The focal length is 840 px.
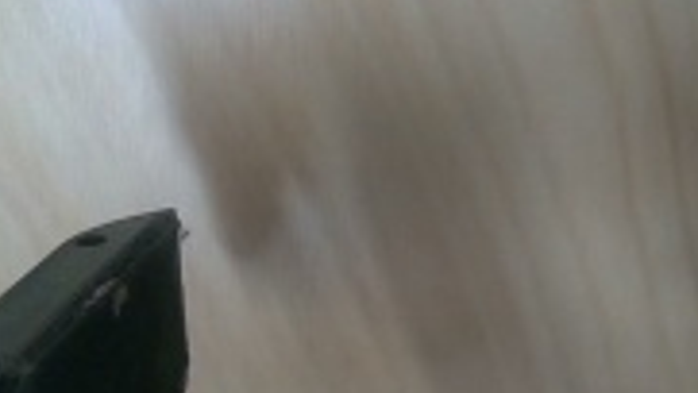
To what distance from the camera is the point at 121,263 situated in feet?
0.27

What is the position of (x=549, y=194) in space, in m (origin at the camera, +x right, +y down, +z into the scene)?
(0.028, 0.000, 0.113)

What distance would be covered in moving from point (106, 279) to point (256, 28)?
42 mm

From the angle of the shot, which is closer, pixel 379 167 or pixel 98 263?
pixel 98 263

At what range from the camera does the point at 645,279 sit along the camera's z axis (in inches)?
4.58

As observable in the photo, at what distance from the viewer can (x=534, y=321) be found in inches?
4.77

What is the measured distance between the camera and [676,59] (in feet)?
0.34

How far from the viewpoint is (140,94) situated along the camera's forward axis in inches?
4.48

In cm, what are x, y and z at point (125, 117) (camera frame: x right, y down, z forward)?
(-2.9, -1.0, 11.5)

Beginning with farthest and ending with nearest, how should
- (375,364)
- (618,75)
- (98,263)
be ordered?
1. (375,364)
2. (618,75)
3. (98,263)

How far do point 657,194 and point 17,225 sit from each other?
9.0 cm

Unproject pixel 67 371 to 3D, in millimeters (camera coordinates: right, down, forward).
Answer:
(-23, 15, 71)

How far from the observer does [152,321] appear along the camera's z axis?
0.09 m

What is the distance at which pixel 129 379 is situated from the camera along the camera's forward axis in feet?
0.27

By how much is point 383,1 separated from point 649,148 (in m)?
0.04

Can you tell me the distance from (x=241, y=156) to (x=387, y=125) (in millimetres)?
20

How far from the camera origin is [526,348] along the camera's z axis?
0.12 m

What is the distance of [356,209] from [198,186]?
2.2 cm

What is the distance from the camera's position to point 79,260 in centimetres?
8.4

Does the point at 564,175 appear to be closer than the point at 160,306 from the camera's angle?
No

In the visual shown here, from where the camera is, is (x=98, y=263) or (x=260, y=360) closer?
(x=98, y=263)

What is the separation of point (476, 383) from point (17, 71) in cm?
7.8

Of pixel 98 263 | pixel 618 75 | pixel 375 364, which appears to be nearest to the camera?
pixel 98 263
